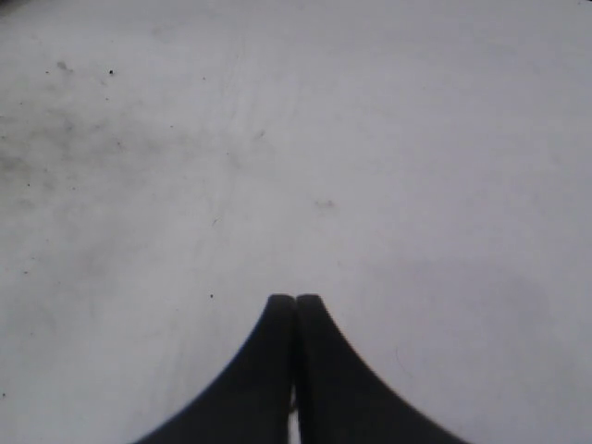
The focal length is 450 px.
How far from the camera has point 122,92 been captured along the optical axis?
337 millimetres

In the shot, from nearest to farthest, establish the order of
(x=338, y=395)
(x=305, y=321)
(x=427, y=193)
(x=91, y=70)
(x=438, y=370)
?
(x=338, y=395), (x=305, y=321), (x=438, y=370), (x=427, y=193), (x=91, y=70)

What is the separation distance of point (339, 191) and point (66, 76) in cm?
22.7

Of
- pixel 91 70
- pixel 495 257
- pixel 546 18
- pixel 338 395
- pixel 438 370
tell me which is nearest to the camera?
pixel 338 395

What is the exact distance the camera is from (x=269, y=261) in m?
0.249

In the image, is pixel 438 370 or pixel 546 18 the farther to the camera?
pixel 546 18

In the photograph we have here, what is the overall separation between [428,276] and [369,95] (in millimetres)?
169

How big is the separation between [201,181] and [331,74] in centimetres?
15.9

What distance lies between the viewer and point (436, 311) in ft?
0.776

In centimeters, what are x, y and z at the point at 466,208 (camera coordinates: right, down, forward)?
(10.6, 0.4, 28.7)

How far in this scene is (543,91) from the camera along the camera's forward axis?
0.386m

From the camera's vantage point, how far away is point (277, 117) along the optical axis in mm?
334

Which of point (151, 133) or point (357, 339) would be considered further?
point (151, 133)

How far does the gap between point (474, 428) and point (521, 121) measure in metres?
0.244

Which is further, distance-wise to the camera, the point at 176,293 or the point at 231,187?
the point at 231,187

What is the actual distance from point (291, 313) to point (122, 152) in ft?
0.758

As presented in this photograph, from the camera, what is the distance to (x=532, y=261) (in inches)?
10.37

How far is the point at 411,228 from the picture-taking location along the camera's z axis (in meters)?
0.273

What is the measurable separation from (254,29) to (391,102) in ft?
0.493

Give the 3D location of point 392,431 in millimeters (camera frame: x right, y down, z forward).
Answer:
(13, 31, 62)

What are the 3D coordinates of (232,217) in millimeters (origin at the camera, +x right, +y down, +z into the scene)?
(-39, 9, 267)

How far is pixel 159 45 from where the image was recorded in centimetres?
38.3

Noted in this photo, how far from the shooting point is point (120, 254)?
0.801 ft
